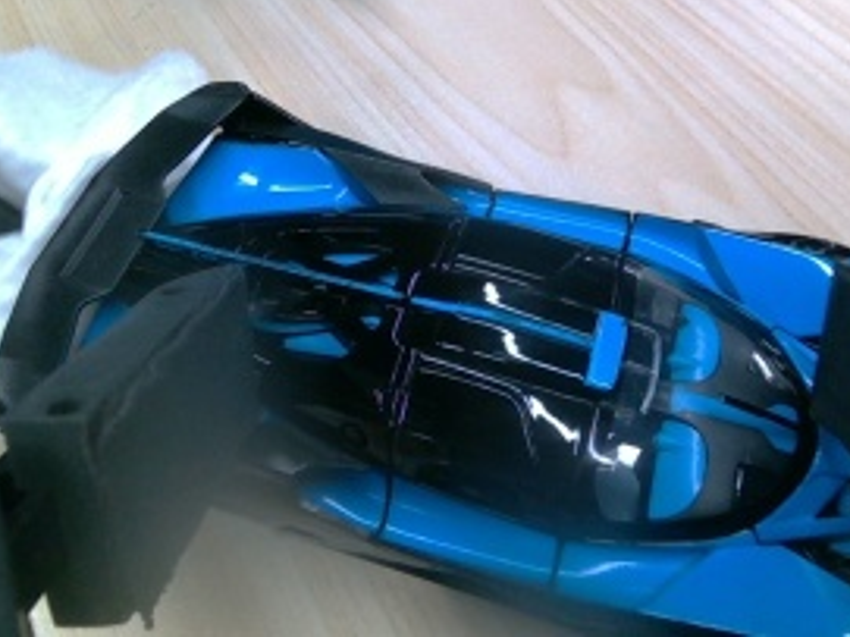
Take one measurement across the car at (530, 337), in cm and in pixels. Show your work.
True size ≈ 6.3 cm
Edge pixels: (467, 576), (567, 200)
Size in the image = sqrt((567 - 467)^2 + (576 - 200)^2) = 389 px
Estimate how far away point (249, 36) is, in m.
0.181
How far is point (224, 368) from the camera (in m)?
0.078
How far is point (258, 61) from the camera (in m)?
0.176
